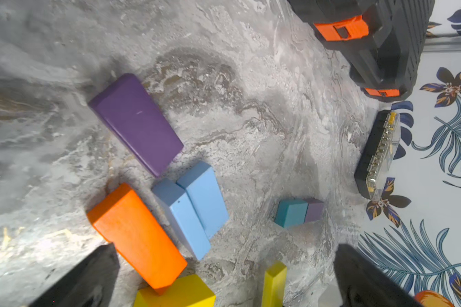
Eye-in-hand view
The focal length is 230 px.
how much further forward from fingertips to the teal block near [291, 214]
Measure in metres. 0.164 metres.
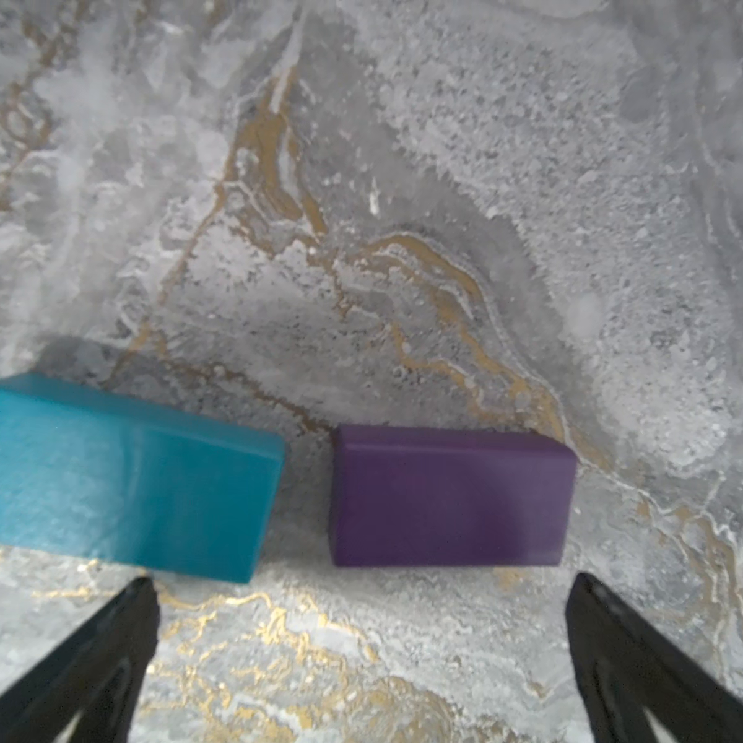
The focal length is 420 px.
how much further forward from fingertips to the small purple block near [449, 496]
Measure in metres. 0.016 metres.
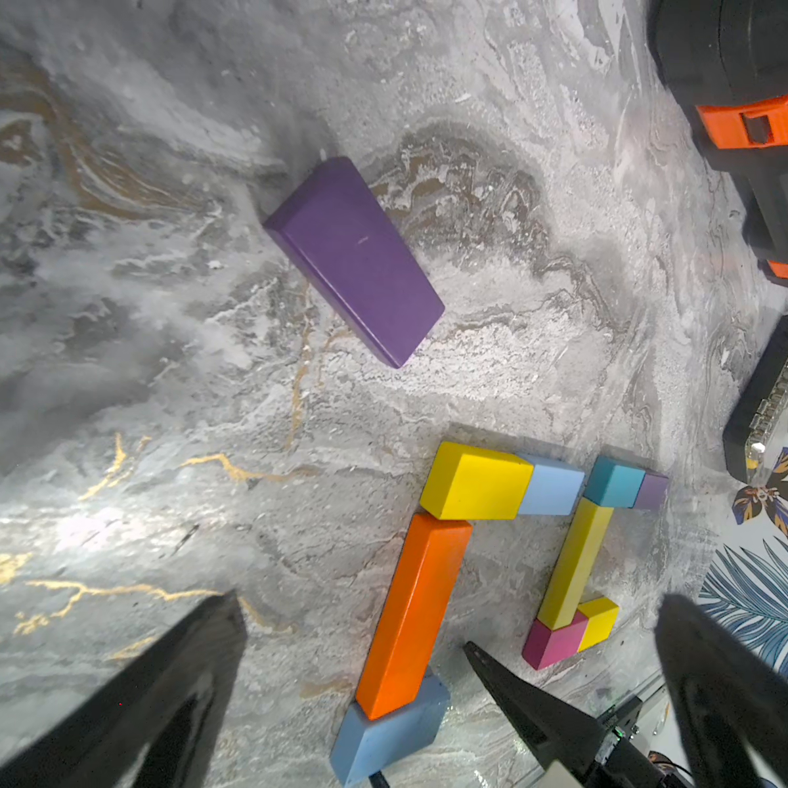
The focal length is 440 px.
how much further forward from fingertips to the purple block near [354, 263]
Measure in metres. 0.071 metres.
